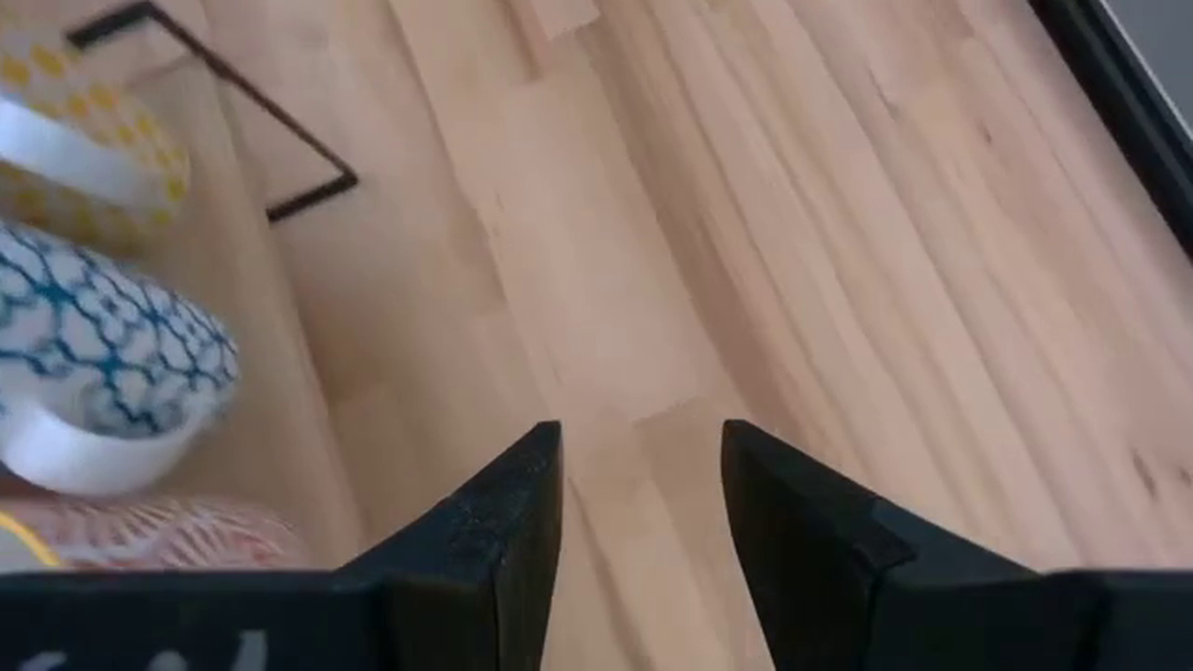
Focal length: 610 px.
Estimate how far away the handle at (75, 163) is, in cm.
19.2
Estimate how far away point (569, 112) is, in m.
0.417
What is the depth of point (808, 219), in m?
0.389
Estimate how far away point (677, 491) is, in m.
0.371
